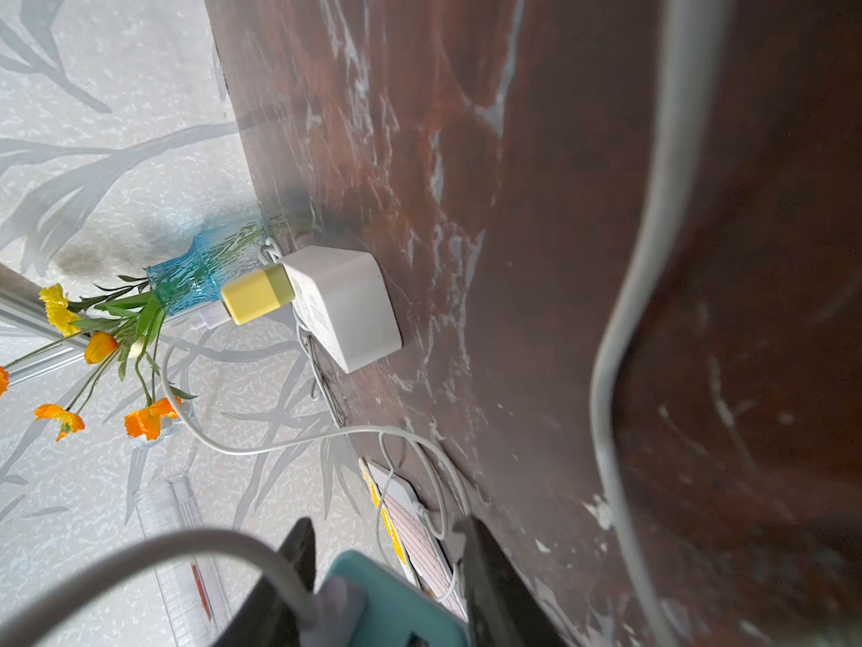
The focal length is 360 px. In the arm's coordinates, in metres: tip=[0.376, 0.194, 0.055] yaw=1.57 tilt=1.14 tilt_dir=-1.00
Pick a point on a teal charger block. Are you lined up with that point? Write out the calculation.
Teal charger block: pixel (401, 616)
Spot straight below the gripper: (532, 440)
Gap right in the picture ≈ 0.016 m (as if seen from straight overhead; perspective puts the point's pixel left of the landing spot)
Gap up in the picture ≈ -0.005 m
Picture right, in the arm's axes = (cos(yaw), sin(yaw)) = (cos(1.57), sin(1.57)) = (0.001, 1.000)
Picture up, in the arm's axes = (-sin(yaw), cos(yaw)) = (-1.000, 0.001)
Move = gap right · picture right + gap up · picture up = 0.016 · (0.001, 1.000) + (-0.005) · (-1.000, 0.001) = (0.005, 0.016) m
New position = tip + move = (0.376, 0.194) + (0.005, 0.016) = (0.381, 0.210) m
Distance to move = √(0.005² + 0.016²) = 0.017 m
Lined up (within 0.02 m)? 0.017 < 0.02, so yes
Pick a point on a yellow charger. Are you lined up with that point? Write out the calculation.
Yellow charger: pixel (254, 295)
Spot straight below the gripper: (532, 440)
Gap right in the picture ≈ -0.175 m
Gap up in the picture ≈ -0.093 m (as if seen from straight overhead; perspective puts the point's pixel above the landing spot)
Picture right, in the arm's axes = (cos(yaw), sin(yaw)) = (cos(1.57), sin(1.57)) = (0.001, 1.000)
Picture up, in the arm's axes = (-sin(yaw), cos(yaw)) = (-1.000, 0.001)
Move = gap right · picture right + gap up · picture up = -0.175 · (0.001, 1.000) + (-0.093) · (-1.000, 0.001) = (0.093, -0.175) m
New position = tip + move = (0.376, 0.194) + (0.093, -0.175) = (0.469, 0.019) m
Distance to move = √(0.093² + (-0.175)²) = 0.198 m
Lined up (within 0.02 m)? 0.198 ≥ 0.02, so no
